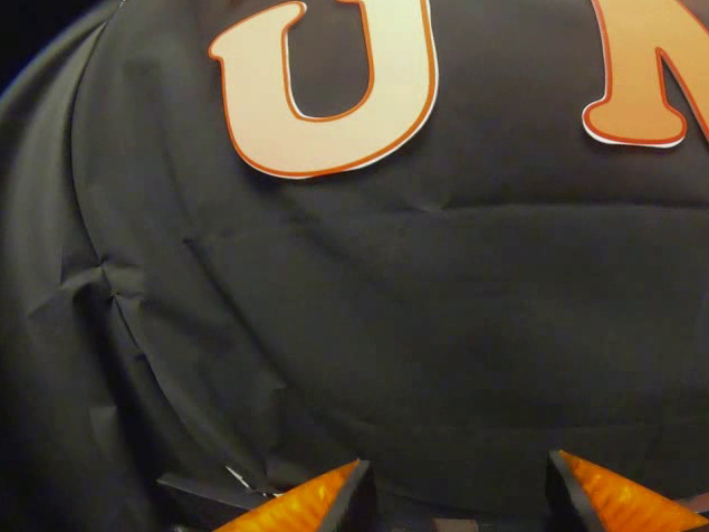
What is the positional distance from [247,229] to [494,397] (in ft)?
1.51

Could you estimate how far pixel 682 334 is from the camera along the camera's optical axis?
0.33 meters

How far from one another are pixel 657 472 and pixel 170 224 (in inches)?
40.50

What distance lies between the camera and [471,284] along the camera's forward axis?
1.397 feet

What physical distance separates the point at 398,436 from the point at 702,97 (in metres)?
0.74

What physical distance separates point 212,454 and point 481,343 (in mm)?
608

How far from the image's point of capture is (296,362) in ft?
1.94

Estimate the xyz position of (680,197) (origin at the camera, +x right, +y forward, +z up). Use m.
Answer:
(0.351, 0.286, 0.112)

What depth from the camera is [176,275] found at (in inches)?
23.39

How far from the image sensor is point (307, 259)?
0.51 meters

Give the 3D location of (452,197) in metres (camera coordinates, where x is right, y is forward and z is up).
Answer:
(0.106, 0.398, 0.091)

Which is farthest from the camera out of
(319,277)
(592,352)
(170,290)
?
(170,290)

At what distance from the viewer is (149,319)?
57.2 cm

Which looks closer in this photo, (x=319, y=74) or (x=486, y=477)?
(x=319, y=74)

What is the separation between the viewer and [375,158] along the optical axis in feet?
1.36

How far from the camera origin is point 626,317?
0.36 metres

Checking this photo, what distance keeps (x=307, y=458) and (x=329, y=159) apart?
0.67 meters

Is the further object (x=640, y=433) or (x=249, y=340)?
(x=249, y=340)

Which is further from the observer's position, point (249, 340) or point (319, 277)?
point (249, 340)

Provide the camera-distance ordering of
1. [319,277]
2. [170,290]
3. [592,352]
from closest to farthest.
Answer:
1. [592,352]
2. [319,277]
3. [170,290]

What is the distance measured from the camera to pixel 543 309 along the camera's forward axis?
0.40m

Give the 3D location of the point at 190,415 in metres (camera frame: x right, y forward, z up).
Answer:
(-0.344, 0.613, -0.304)

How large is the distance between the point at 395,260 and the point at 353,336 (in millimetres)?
152
